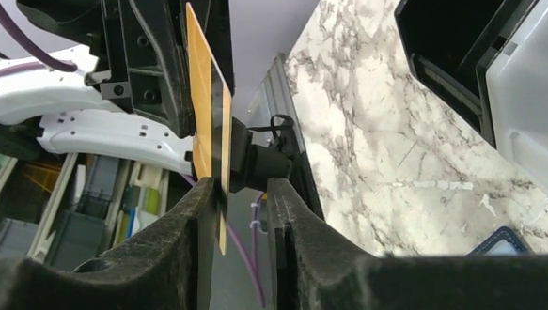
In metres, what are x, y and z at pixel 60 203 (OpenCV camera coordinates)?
(-1.254, 0.283, 2.363)

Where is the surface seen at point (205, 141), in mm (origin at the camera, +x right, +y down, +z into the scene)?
(-25, -5, 146)

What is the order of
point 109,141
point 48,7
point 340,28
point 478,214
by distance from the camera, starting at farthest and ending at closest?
point 340,28, point 109,141, point 478,214, point 48,7

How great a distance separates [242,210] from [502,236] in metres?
0.493

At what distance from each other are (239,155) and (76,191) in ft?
7.385

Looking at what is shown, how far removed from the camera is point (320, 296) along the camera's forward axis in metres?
0.043

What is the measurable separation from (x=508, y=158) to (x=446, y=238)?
3.70 inches

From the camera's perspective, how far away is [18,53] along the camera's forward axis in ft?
2.333

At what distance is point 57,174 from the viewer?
2.486 m

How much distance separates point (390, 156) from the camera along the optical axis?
0.405 meters

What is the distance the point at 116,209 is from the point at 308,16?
2.099 m

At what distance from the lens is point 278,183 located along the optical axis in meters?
0.135

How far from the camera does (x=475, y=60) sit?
334 mm

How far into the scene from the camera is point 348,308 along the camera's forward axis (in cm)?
3.4

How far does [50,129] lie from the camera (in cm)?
49.1

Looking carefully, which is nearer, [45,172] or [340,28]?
[340,28]

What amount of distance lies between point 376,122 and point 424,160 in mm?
91

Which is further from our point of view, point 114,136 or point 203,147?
point 114,136

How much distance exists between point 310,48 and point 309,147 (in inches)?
7.23

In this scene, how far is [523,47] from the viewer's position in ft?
0.680

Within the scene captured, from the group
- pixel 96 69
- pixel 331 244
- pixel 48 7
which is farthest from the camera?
pixel 96 69

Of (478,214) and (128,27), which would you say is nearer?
(128,27)

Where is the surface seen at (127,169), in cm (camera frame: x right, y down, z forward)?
(-96.2, 9.4, 264.8)
